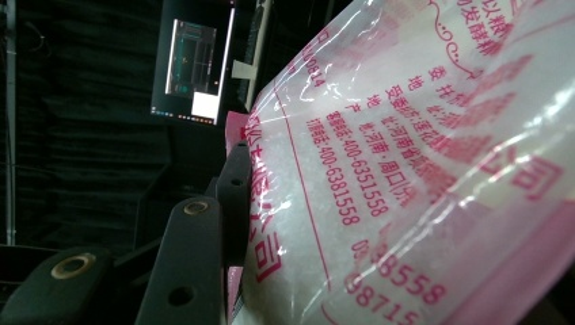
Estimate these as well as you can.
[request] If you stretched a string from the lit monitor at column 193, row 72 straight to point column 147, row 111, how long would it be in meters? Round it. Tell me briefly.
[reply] The distance is about 0.6 m.
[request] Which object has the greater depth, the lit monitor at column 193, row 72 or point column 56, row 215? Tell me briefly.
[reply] Farther: point column 56, row 215
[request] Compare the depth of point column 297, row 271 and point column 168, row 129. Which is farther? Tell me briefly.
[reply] The more distant is point column 168, row 129.
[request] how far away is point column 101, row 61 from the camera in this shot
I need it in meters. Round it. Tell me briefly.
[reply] The depth is 2.1 m.
